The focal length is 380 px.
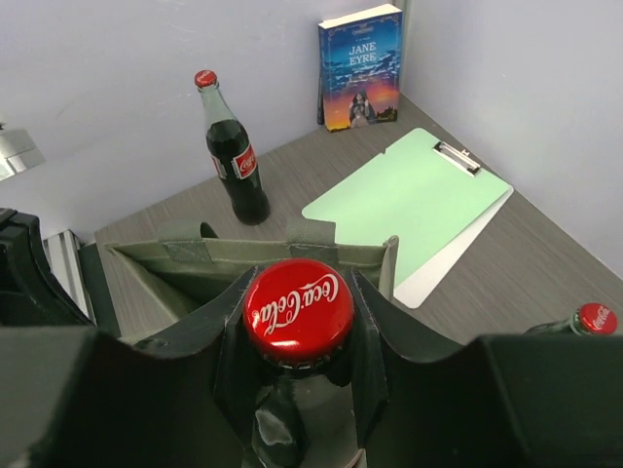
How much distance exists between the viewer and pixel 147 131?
2.130 ft

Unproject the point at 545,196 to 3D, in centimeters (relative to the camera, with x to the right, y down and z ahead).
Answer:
(38.4, -6.1, 62.5)

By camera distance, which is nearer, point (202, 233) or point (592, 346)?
point (592, 346)

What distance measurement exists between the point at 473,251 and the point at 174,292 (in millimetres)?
466

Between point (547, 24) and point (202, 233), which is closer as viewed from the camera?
point (202, 233)

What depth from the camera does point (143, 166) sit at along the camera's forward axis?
69.5cm

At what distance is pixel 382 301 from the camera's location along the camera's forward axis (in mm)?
106

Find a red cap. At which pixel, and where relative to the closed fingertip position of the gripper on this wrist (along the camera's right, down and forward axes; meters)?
[297,308], offset (-0.001, 0.001, -0.054)

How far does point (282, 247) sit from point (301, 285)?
20.6 centimetres

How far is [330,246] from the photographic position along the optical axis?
0.30m

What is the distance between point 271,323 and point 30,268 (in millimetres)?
228

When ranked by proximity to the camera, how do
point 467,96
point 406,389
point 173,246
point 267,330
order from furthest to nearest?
point 467,96 > point 173,246 > point 267,330 > point 406,389

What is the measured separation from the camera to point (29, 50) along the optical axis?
49.2cm

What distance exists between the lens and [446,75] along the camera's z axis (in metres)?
0.70

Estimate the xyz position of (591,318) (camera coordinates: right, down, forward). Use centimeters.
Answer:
(22.2, 6.8, 30.1)

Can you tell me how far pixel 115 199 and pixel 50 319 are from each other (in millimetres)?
516

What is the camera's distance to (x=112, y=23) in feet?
1.69

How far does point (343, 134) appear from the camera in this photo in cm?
78.9
